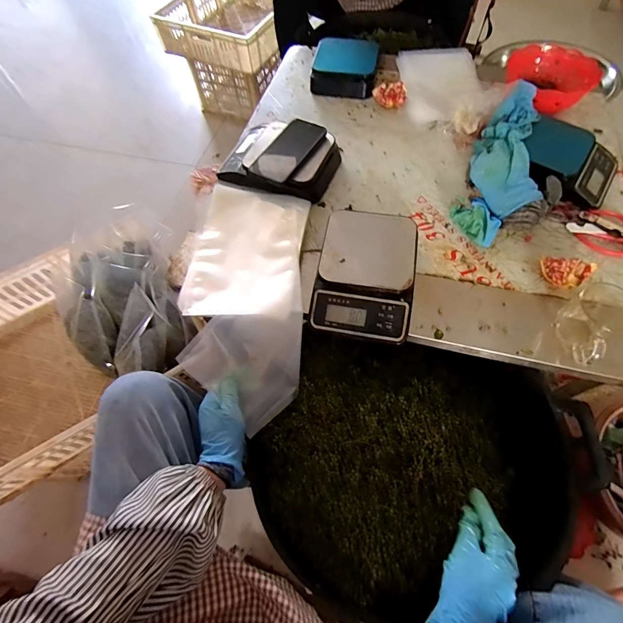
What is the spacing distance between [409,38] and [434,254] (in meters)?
0.898

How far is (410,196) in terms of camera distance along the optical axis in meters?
0.662

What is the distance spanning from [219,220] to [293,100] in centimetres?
41.4

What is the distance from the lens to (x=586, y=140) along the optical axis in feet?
2.092

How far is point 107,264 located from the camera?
66.8 cm

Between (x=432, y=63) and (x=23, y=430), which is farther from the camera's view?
(x=432, y=63)

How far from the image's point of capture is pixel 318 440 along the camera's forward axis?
1.709ft

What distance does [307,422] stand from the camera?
54.4cm

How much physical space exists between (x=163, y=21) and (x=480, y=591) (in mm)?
1721

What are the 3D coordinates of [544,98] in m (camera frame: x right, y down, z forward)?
(0.496, -0.452, 0.712)

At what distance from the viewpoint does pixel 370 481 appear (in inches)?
19.41

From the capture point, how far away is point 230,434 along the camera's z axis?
46.1 centimetres

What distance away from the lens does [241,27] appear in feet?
4.539

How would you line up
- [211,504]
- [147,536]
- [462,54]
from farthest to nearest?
[462,54], [211,504], [147,536]

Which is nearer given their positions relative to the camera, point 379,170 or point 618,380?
point 618,380

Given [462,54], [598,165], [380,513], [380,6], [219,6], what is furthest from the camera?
[219,6]

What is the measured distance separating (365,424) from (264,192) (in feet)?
1.505

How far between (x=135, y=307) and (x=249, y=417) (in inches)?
12.49

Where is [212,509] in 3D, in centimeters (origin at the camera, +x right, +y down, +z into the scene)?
(-11.4, 23.0, 41.4)

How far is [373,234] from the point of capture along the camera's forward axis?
1.788 ft

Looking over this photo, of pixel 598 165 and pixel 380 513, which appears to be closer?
pixel 380 513

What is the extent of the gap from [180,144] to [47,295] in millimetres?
1043

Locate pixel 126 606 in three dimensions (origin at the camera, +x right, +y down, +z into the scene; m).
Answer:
(-0.183, 0.292, 0.357)
